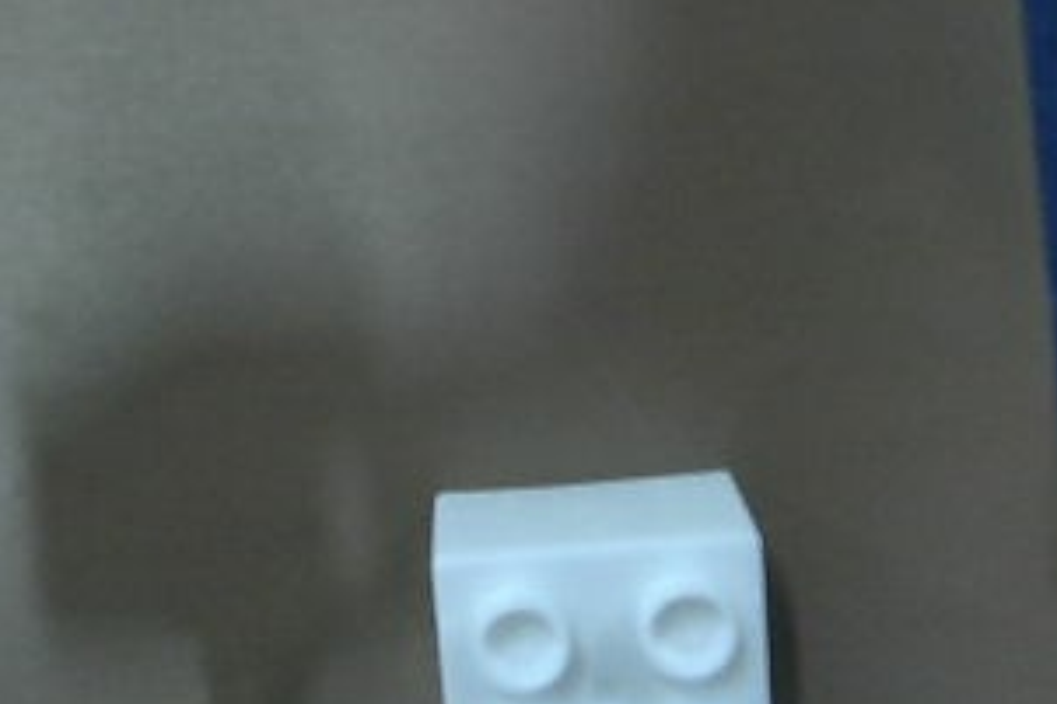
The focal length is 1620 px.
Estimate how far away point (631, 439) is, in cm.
17.9
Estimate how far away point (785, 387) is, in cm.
17.8
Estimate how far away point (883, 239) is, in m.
0.176
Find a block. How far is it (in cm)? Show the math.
Pixel: (603, 611)
Endpoints: (443, 678), (768, 652)
Size in pixels = sqrt((768 - 443)^2 + (678 - 652)^2) = 326 px
Real size ≈ 3.3 cm
Distance from the camera = focal length * real size / size in pixels = 1620 * 3.3 / 326 = 16.4 cm
